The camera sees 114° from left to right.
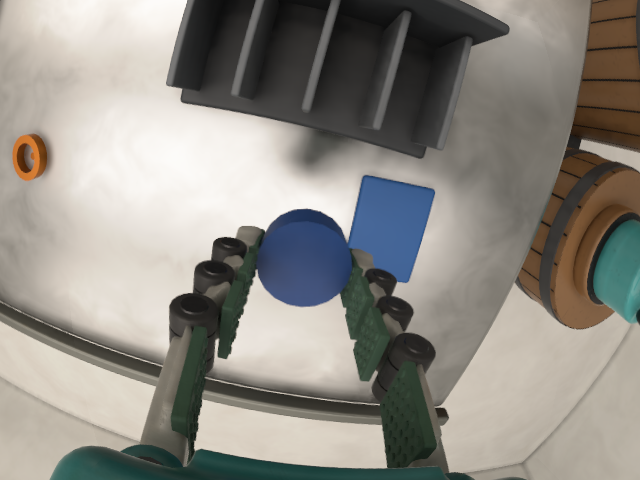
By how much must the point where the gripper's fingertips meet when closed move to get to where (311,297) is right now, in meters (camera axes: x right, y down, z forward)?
(0.004, 0.011, 0.004)

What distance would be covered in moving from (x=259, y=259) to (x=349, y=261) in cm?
4.1

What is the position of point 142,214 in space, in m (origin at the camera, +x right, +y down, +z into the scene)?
(-0.177, -0.025, 0.287)

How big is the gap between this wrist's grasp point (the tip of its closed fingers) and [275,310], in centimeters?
19.6

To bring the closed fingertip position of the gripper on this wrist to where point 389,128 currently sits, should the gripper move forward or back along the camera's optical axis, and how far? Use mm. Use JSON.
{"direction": "forward", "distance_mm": 108}

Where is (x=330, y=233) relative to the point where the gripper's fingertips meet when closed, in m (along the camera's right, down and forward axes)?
(0.013, -0.019, -0.008)

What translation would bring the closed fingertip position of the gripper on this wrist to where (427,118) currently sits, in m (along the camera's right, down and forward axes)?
(0.092, -0.111, 0.081)

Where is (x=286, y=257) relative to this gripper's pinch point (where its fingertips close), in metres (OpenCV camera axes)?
(-0.007, -0.008, -0.004)

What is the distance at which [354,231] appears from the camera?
295 millimetres

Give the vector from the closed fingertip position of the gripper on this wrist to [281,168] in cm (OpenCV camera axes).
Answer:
(-2.6, -7.9, 12.9)

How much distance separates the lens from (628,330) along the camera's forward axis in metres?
1.59

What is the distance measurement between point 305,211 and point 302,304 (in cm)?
4.5

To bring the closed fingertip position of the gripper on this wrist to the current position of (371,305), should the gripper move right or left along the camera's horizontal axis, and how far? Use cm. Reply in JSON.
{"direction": "right", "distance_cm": 2.8}

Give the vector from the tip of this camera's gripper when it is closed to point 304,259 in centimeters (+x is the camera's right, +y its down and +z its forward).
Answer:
(0.1, -0.8, -0.3)

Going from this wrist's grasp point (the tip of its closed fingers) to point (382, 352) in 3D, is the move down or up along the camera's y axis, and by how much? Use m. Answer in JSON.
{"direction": "down", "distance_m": 0.021}

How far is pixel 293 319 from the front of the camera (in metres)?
0.34

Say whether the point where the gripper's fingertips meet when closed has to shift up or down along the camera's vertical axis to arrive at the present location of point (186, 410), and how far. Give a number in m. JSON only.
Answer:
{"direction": "down", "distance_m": 0.019}

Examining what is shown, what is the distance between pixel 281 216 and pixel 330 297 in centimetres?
4.6

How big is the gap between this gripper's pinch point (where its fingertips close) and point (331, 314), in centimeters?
20.0

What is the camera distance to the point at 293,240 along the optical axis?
141mm
